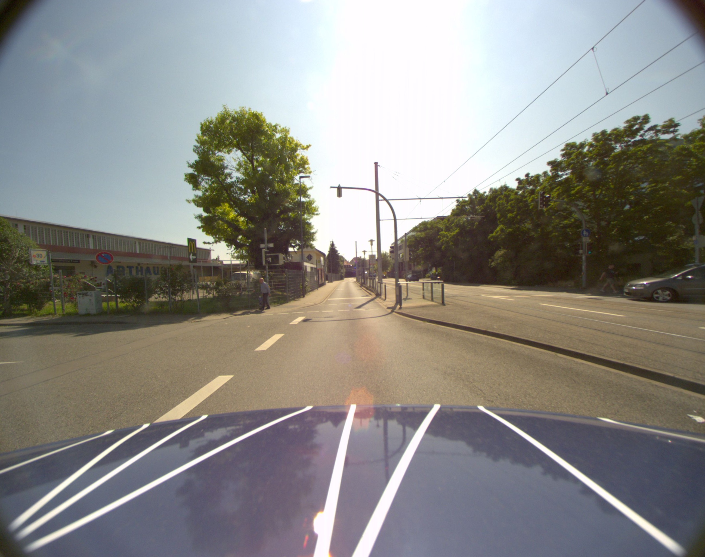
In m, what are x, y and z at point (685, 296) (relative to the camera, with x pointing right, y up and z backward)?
(13.40, -0.61, -10.01)

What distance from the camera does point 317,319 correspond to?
10.1 metres

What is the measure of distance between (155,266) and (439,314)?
47.5 metres

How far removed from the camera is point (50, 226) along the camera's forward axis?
87.0 feet

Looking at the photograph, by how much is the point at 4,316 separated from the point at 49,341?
7.90 m

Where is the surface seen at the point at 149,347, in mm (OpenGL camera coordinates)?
(-5462, -1760, -6620)

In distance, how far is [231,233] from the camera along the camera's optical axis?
68.2 feet

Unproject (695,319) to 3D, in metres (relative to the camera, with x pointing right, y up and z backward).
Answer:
(9.79, -1.09, -7.10)

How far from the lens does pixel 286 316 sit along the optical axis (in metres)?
11.3

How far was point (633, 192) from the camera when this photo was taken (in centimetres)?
1785

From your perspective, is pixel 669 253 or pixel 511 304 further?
pixel 669 253

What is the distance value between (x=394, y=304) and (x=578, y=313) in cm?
762

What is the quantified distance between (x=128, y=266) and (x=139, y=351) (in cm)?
3993

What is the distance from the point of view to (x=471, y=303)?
1219 cm

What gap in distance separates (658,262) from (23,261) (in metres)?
41.2

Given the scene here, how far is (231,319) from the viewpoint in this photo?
36.7 ft

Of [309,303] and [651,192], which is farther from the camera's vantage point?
[651,192]

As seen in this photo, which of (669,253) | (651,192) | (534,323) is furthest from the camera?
(651,192)

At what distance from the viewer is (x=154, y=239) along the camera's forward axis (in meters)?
39.5

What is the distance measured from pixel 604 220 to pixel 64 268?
51.8m

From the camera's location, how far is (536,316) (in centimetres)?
830

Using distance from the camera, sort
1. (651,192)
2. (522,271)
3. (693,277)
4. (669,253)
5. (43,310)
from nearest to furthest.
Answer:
(693,277) < (43,310) < (669,253) < (651,192) < (522,271)

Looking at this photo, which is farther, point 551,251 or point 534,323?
point 551,251
